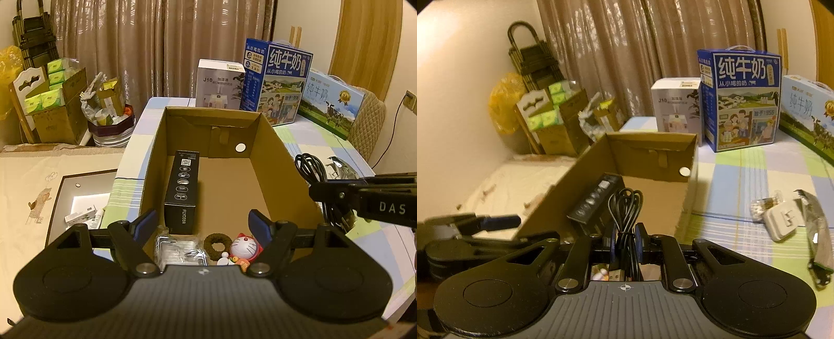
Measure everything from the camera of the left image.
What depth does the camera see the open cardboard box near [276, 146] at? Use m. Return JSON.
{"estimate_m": 0.332}
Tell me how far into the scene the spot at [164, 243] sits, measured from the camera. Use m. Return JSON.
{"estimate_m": 0.258}
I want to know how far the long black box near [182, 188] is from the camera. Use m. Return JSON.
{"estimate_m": 0.281}
